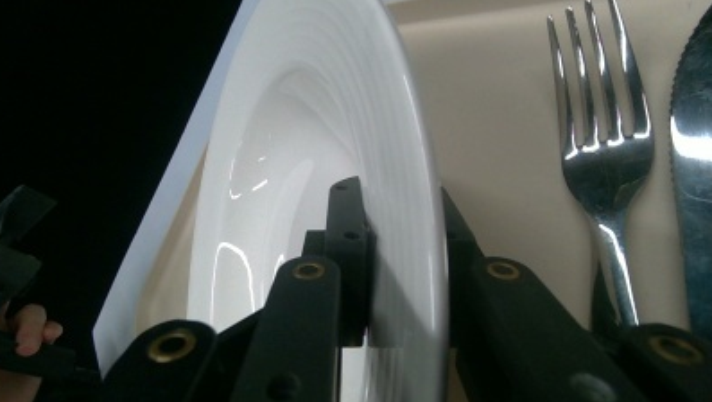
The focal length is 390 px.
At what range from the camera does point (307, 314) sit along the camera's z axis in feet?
0.20

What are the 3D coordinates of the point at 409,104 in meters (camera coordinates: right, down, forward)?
(0.010, -0.018, 0.074)

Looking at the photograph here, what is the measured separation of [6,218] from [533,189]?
12.73 inches

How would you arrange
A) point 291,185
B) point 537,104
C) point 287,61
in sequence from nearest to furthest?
point 537,104
point 287,61
point 291,185

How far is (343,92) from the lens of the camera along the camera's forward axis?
10.5 cm

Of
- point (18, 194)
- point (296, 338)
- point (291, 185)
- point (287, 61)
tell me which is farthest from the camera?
point (18, 194)

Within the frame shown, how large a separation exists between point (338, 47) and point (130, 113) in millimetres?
458

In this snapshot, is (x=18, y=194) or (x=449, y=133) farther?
(x=18, y=194)

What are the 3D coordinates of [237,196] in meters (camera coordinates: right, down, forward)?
(-0.060, -0.002, 0.198)

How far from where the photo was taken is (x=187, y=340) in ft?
0.19

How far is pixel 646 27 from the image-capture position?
0.12 meters

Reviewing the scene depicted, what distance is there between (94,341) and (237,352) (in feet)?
1.60

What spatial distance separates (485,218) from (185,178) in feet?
1.05

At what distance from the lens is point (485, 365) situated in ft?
0.20

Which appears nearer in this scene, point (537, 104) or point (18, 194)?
point (537, 104)

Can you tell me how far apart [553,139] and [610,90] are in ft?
0.07

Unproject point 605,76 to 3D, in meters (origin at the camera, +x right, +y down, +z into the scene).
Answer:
(0.079, -0.039, 0.123)

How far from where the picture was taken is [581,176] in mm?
118

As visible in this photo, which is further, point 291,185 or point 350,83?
point 291,185

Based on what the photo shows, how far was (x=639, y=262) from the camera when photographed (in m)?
0.10

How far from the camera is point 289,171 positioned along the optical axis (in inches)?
7.21

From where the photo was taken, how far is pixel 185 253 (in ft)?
1.04

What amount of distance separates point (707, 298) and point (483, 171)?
0.241ft
